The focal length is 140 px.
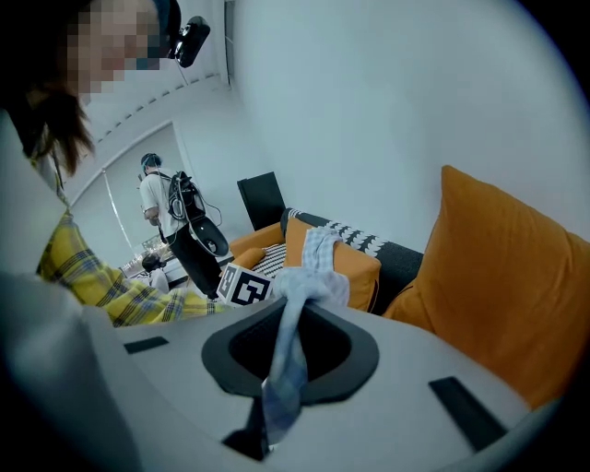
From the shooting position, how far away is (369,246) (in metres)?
0.402

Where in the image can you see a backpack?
(171,207)

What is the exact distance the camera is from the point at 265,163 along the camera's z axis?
1483 millimetres

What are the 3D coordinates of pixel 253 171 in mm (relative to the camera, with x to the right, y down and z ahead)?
(-597, -840, 1830)

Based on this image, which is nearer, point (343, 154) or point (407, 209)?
point (407, 209)

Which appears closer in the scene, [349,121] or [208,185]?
[349,121]

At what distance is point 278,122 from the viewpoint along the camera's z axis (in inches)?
29.16

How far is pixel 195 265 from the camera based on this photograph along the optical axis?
121.5 centimetres

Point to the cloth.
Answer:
(312,277)

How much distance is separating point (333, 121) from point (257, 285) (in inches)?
19.72

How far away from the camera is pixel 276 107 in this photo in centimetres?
67.5

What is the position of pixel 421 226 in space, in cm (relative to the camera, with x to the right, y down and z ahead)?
(28.3, -1.0, 25.2)

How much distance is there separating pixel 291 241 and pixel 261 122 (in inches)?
43.20

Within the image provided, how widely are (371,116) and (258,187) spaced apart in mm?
1240

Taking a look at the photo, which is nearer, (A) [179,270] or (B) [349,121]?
(B) [349,121]

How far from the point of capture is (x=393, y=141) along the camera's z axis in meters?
0.237

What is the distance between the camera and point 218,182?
68.90 inches

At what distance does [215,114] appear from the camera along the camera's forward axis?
58.40 inches

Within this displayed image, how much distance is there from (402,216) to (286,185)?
974mm
